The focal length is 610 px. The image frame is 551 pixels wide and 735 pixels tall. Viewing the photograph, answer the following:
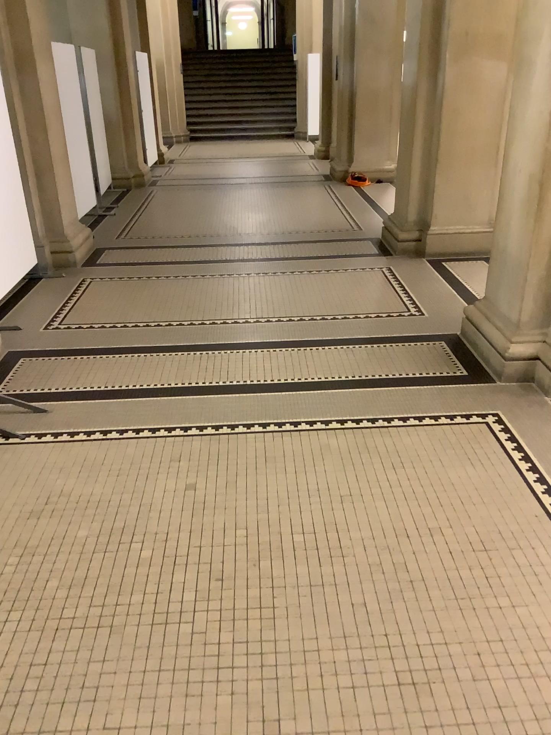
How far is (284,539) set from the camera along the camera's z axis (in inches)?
92.5

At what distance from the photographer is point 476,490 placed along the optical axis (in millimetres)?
2592

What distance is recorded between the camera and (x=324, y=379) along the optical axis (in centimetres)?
358

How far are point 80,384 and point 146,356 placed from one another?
51 centimetres

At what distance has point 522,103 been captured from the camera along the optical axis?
3.23 metres

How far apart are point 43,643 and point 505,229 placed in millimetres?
3056

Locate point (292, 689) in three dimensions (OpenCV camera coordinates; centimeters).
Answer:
(5, 96, 177)

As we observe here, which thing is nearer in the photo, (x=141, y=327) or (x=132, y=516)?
(x=132, y=516)

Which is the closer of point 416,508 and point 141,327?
point 416,508

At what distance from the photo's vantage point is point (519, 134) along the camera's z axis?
327cm

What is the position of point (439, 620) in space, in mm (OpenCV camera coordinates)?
(535, 846, 1986)

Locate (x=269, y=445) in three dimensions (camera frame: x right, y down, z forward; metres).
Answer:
(-0.02, 0.41, 2.96)

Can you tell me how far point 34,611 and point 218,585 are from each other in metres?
0.62

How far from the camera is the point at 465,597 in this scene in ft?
6.78

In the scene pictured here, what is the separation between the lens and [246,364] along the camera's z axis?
379 cm

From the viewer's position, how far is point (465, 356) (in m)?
3.82

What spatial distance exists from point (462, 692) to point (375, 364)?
7.15 ft

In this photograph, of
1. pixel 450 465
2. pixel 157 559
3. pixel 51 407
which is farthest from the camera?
pixel 51 407

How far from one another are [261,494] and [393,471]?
606 millimetres

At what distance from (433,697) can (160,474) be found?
148 cm

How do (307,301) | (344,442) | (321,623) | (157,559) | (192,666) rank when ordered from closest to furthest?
(192,666), (321,623), (157,559), (344,442), (307,301)

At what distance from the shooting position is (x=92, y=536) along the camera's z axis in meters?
2.39

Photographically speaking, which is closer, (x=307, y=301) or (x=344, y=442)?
(x=344, y=442)
